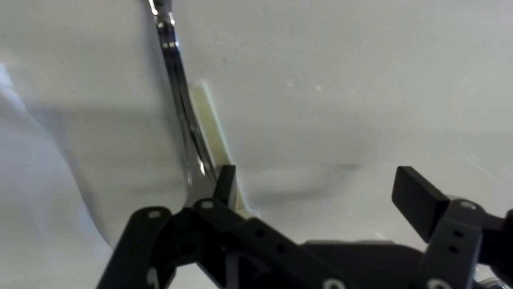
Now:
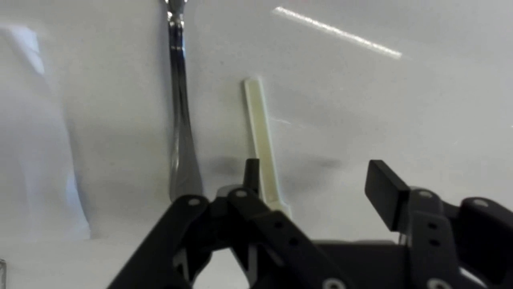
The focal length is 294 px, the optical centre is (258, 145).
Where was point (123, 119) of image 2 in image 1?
[125, 140]
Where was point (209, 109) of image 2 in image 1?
[218, 112]
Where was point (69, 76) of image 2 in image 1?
[54, 104]
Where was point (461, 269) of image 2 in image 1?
on the gripper
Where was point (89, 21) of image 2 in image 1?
[63, 39]
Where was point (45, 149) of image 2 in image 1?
[47, 185]
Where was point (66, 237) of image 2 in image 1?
[91, 263]
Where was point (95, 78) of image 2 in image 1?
[85, 102]
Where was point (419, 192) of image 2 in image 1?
on the gripper
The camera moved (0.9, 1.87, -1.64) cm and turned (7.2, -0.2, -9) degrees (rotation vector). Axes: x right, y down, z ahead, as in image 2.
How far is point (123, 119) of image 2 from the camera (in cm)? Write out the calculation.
Match in image 1: (125, 140)
Lens distortion: small
Without the rotation = (125, 140) rotated by (-7.2, 0.2, 9) degrees = (126, 156)
Shift in y = 156 - 119 = 37 px
Pixels from centre = 156 - 145 = 11 px
Depth = (focal length * move down - pixels from centre * move ahead) / shift = (294 * 1.87 - 11 * (-1.64)) / 37 = (549.78 - (-18.04)) / 37 = 567.82 / 37 = 15.3 cm
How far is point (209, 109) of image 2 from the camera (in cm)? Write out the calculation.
Match in image 1: (218, 112)
Lens distortion: small
Without the rotation = (218, 112) rotated by (-7.2, 0.2, 9) degrees = (222, 143)
Shift in y = 143 - 109 = 34 px
Pixels from centre = 143 - 145 = -2 px
Depth = (focal length * move down - pixels from centre * move ahead) / shift = (294 * 1.87 - (-2) * (-1.64)) / 34 = (549.78 - 3.28) / 34 = 546.5 / 34 = 16.1 cm
